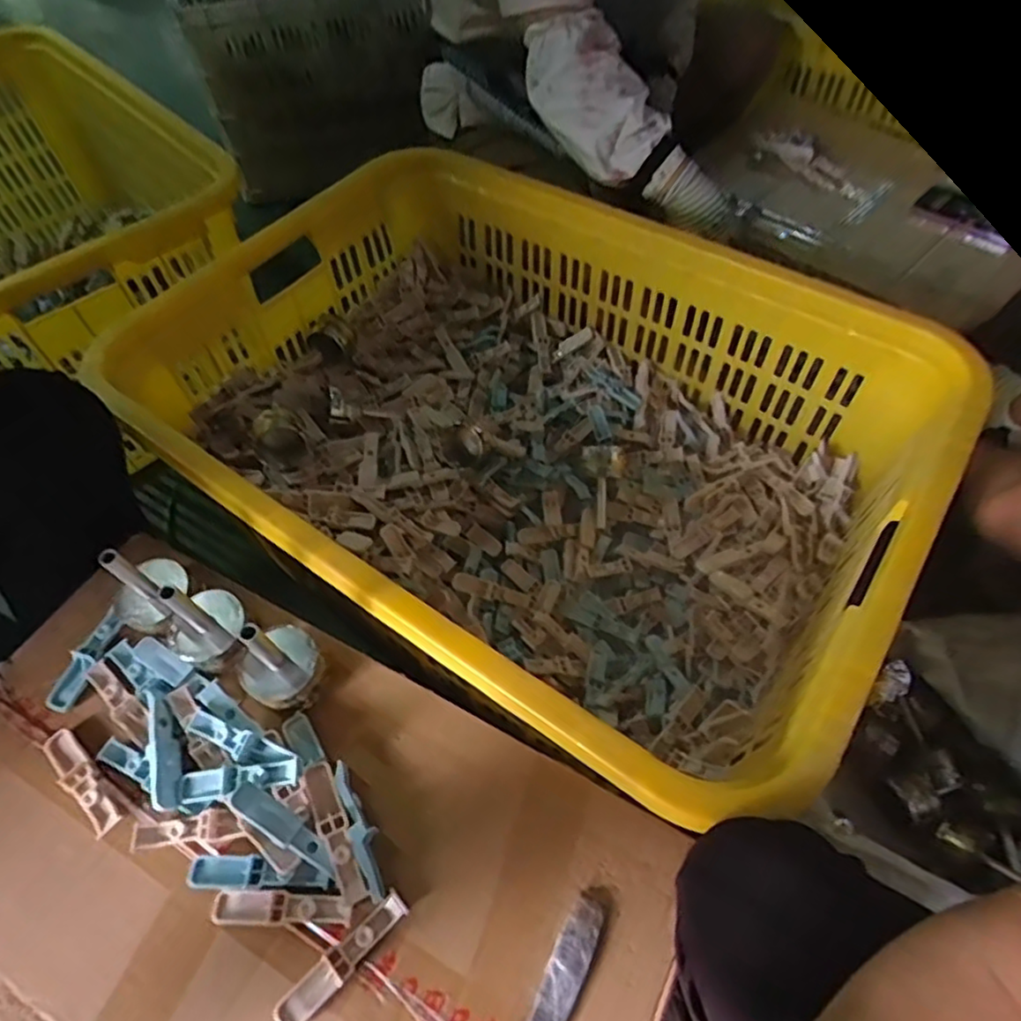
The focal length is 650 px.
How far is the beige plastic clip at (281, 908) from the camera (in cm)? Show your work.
Opposite edges: (212, 908), (351, 908)
True size ≈ 9.7 cm
Size in pixels = 351 − 212 = 139 px
Distance = focal length × true size / size in pixels = 650 × 9.7 / 139 = 45.4 cm
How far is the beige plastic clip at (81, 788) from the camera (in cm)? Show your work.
Opposite edges: (50, 736), (115, 827)
True size ≈ 8.6 cm
Size in pixels = √((115 − 50)² + (827 − 736)²) = 112 px
Distance = focal length × true size / size in pixels = 650 × 8.6 / 112 = 49.9 cm
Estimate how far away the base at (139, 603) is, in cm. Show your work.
Opposite edges: (106, 570), (186, 571)
True size ≈ 6.6 cm
Size in pixels = √((186 − 106)² + (571 − 570)²) = 80 px
Distance = focal length × true size / size in pixels = 650 × 6.6 / 80 = 53.6 cm
